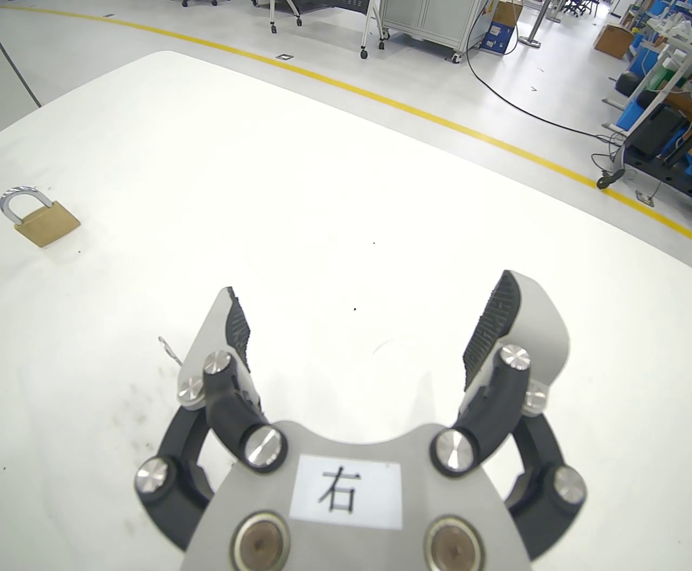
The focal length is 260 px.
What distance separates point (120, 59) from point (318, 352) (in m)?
3.408

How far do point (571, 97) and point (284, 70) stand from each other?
8.543 feet

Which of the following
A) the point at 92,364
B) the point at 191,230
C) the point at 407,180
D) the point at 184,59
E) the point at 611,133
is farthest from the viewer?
the point at 611,133

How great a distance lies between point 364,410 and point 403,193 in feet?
0.773

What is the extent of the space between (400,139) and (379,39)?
3.008 metres

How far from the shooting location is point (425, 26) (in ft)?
7.746

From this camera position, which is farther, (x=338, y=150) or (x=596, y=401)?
(x=338, y=150)

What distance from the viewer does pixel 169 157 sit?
31.5cm

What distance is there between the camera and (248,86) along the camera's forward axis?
1.377 feet

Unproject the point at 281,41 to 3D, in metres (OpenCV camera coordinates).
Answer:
(-0.690, -2.227, 2.360)

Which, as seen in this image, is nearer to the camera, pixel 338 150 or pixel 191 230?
pixel 191 230

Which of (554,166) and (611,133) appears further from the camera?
(611,133)

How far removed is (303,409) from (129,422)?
13.0 cm

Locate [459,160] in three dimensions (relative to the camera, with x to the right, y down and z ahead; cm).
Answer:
(14.6, -15.1, 34.8)

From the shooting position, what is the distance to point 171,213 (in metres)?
0.269

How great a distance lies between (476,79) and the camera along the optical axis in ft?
7.256

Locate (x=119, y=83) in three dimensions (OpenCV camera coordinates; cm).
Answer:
(-41.4, -33.3, 40.3)

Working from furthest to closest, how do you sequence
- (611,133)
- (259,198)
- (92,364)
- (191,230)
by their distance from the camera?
(611,133) > (259,198) > (191,230) > (92,364)

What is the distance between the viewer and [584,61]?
299.6 cm

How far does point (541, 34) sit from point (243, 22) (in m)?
4.065

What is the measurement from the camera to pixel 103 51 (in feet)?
6.976

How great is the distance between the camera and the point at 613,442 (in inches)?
7.28

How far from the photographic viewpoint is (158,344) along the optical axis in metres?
0.200
